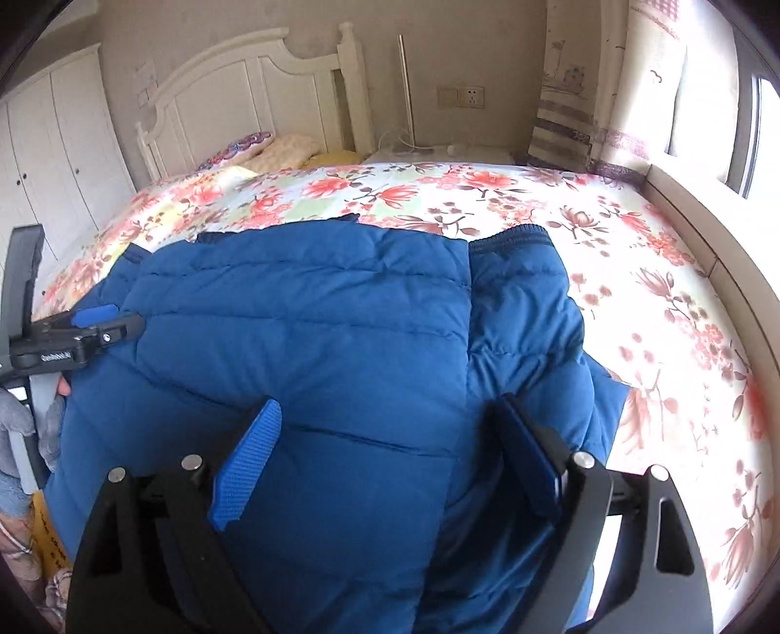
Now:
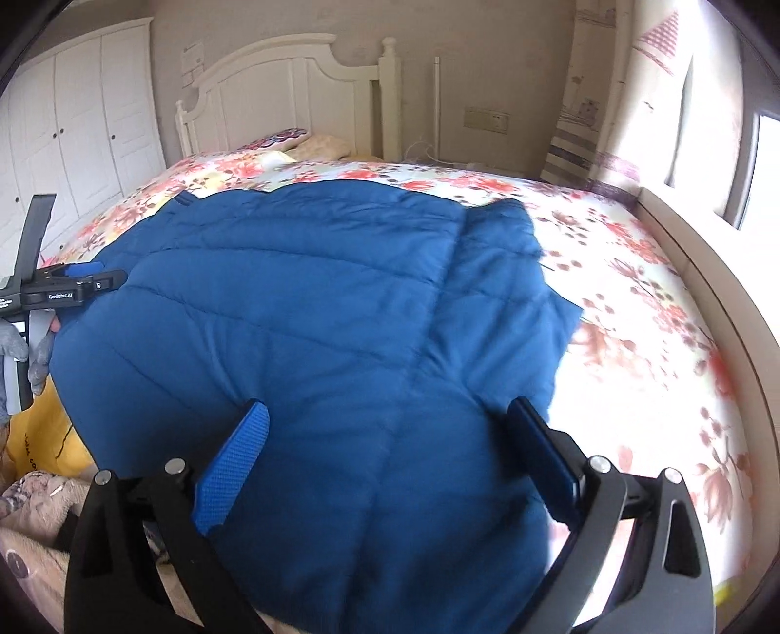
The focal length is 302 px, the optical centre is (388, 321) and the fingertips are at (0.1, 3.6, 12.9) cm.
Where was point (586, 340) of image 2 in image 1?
[628, 415]
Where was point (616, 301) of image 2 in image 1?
[654, 340]
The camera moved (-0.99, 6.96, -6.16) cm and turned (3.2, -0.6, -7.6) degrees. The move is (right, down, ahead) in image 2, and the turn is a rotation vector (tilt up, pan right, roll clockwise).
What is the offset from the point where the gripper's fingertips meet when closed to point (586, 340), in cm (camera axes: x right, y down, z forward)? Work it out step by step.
In image 1: (628, 415)
Lens distortion: too large to triangulate
Depth ≈ 19.1 cm
Right of the camera ≈ 14.9 cm
Down from the camera ≈ 1.4 cm
Offset = (right, down, depth) − fingertips = (14.9, 1.4, 19.1) − (0.1, 3.6, 12.9) = (14.8, -2.2, 6.2) cm
Between the fingers? no
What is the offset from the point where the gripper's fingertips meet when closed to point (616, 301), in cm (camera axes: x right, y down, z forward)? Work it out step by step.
In image 1: (654, 340)
Lens distortion: too large to triangulate
Depth ≈ 22.3 cm
Right of the camera ≈ 21.4 cm
Down from the camera ≈ -1.8 cm
Offset = (right, down, depth) − fingertips = (21.4, -1.8, 22.3) − (0.1, 3.6, 12.9) = (21.3, -5.4, 9.4) cm
Between the fingers? no
